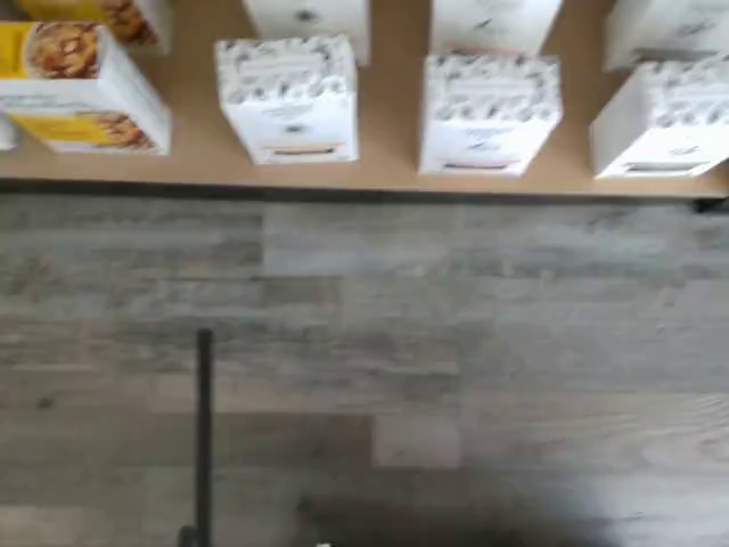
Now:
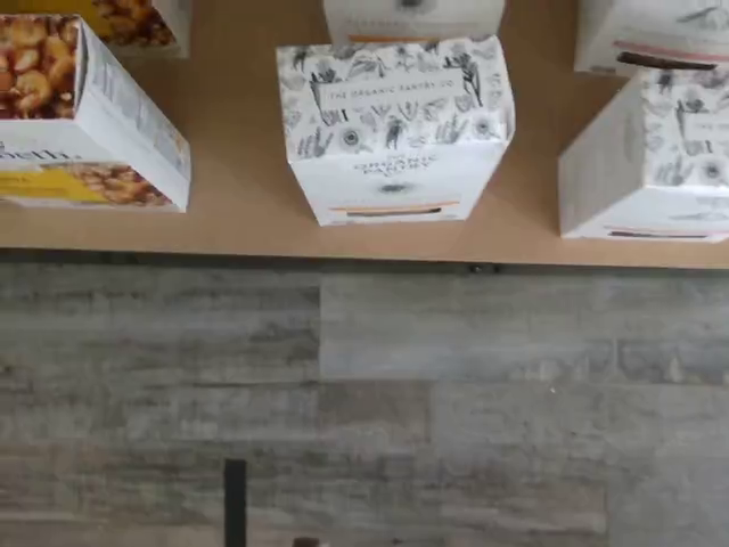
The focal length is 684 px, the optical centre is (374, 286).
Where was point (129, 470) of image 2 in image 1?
[130, 336]
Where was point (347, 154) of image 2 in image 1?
[257, 102]
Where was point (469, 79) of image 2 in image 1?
[327, 59]
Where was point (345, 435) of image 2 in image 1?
[280, 313]
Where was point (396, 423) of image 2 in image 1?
[316, 305]
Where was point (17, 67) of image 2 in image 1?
[65, 50]
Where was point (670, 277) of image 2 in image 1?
[506, 204]
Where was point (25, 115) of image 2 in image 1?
[69, 77]
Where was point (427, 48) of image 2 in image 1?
[302, 41]
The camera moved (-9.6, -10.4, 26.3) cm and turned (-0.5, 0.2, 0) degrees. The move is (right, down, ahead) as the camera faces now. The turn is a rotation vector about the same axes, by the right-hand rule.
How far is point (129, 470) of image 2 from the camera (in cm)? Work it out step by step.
Same point in image 1: (130, 336)
Lens distortion: small
Corrected for the turn = (130, 336) rotated by (0.5, -0.2, 0) degrees = (127, 330)
Parallax in y = 330 - 470 = -140 px
Pixels from centre = 330 - 286 = 44 px
Depth = (focal length * move down - pixels from centre * move ahead) / parallax = (684 * (-10.4) - 44 * 26.3) / (-140) = (-7113.6 - 1157.2) / (-140) = -8270.8 / (-140) = 59.1 cm
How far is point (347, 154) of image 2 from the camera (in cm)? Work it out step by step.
Same point in image 1: (257, 102)
Lens distortion: small
Corrected for the turn = (257, 102) rotated by (0.5, -0.2, 0) degrees = (254, 95)
Parallax in x = 254 - 347 = -93 px
Pixels from centre = 254 - 374 = -120 px
Depth = (focal length * move right - pixels from centre * move ahead) / parallax = (684 * (-9.6) - (-120) * 26.3) / (-93) = (-6566.4 - (-3156)) / (-93) = -3410.4 / (-93) = 36.7 cm
